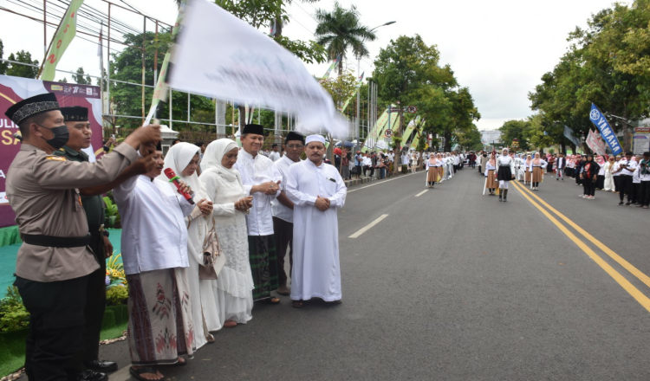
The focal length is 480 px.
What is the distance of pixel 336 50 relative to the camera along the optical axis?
32062mm

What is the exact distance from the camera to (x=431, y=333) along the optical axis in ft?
13.2

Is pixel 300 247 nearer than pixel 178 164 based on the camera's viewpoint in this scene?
No

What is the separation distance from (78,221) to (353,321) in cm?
254

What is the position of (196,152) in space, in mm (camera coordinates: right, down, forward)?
(-988, -289, 3682)

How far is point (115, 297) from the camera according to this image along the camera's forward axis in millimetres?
4344

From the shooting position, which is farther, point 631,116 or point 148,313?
point 631,116

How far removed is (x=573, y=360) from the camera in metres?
3.50

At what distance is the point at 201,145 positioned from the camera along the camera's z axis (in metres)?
10.8

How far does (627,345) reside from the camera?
377 centimetres

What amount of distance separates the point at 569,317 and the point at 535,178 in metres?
18.3

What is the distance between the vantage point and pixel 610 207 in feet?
46.9

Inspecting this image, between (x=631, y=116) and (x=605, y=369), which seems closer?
(x=605, y=369)

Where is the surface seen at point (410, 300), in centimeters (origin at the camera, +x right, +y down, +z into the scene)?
(88, 113, 495)

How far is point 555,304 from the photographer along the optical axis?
4.80 metres

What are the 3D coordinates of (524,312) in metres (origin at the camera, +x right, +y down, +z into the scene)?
(1.91, 1.16, 4.58)

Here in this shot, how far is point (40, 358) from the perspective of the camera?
2566mm

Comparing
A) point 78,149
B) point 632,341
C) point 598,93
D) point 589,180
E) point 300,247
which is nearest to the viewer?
point 78,149

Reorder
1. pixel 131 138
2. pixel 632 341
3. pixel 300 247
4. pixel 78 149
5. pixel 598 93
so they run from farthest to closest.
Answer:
pixel 598 93, pixel 300 247, pixel 632 341, pixel 78 149, pixel 131 138

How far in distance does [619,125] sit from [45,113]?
127 feet

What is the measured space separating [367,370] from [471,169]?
50.6m

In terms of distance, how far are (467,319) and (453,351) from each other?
0.77 meters

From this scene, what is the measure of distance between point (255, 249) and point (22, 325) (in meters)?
2.02
